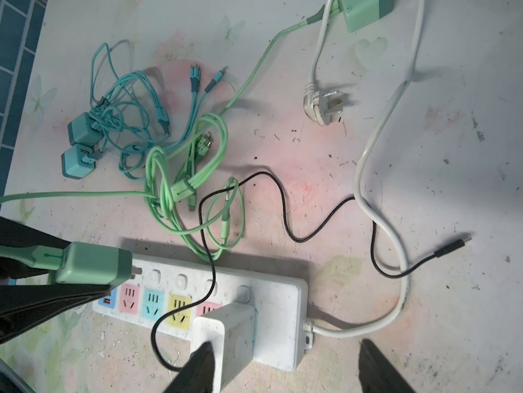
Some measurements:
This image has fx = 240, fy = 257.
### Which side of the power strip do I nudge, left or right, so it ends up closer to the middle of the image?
left

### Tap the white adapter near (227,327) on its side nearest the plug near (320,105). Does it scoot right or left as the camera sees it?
left

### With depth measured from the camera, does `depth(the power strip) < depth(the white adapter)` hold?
no

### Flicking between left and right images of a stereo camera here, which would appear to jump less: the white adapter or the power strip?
the power strip

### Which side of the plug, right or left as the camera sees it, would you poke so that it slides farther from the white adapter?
left

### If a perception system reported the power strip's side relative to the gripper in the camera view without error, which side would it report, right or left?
left

